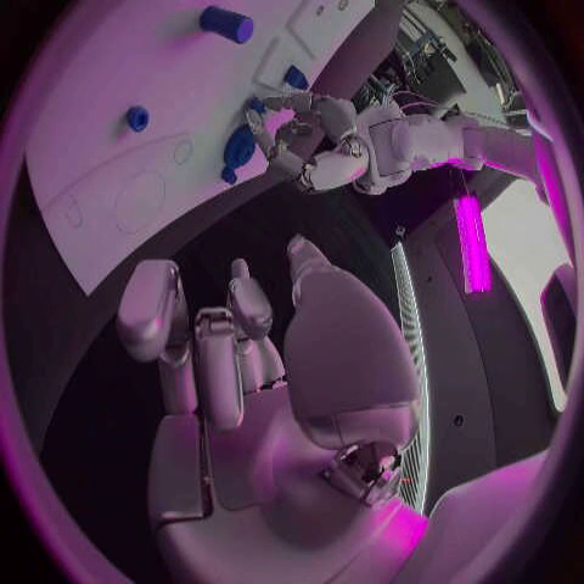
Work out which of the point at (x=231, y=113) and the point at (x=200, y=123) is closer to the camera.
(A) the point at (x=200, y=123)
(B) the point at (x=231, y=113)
(A)
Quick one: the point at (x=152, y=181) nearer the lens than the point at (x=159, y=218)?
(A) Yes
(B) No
(A)
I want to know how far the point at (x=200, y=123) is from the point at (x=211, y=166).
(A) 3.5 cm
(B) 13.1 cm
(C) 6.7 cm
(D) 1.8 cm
(C)
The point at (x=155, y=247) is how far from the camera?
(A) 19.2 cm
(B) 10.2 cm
(A)
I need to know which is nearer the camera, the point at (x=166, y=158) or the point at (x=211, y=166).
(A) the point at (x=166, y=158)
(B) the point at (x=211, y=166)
(A)
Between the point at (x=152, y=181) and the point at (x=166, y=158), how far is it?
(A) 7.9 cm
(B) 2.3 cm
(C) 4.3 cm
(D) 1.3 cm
(B)
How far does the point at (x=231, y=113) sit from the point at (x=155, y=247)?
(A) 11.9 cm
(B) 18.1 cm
(B)
